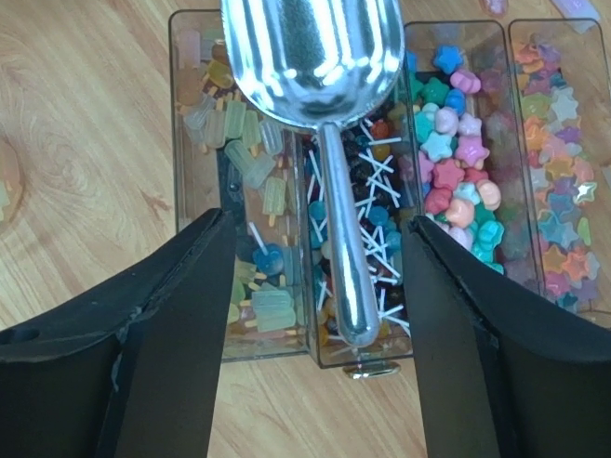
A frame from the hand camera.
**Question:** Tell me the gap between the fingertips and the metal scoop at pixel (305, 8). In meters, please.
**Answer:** 0.088

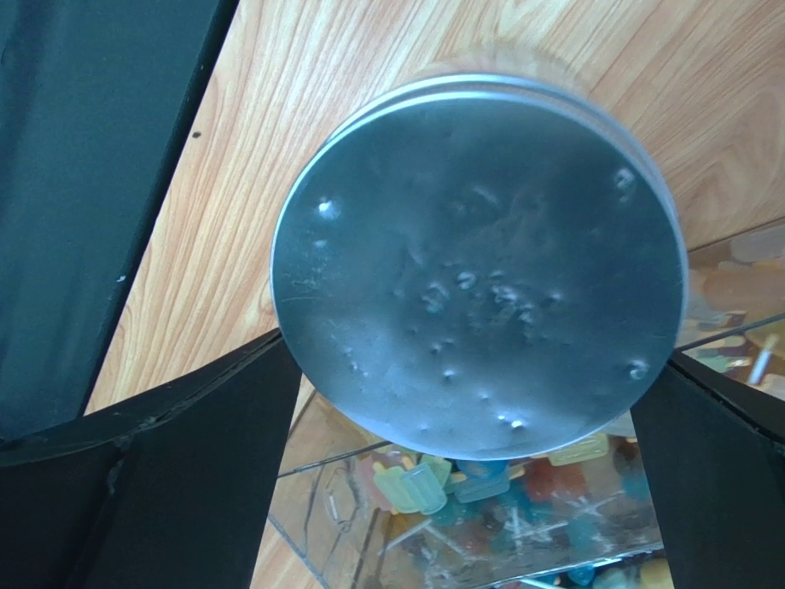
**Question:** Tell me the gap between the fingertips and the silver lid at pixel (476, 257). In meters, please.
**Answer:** 0.049

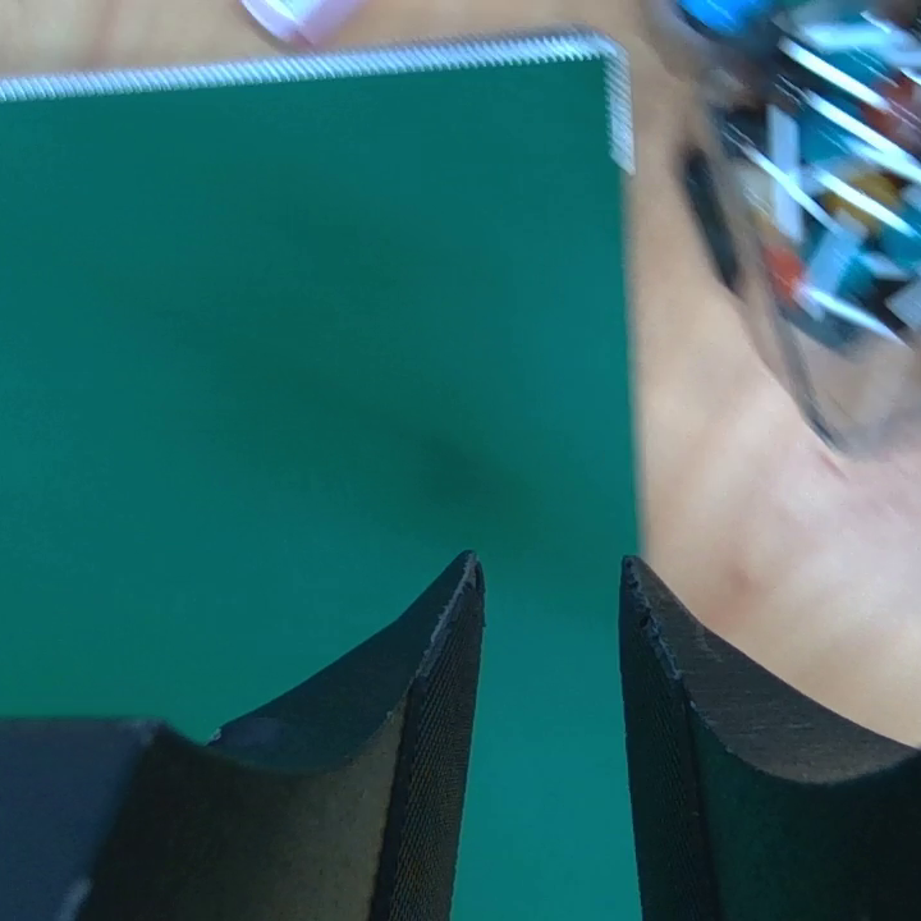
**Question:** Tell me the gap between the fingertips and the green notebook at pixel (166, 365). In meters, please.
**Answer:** 0.127

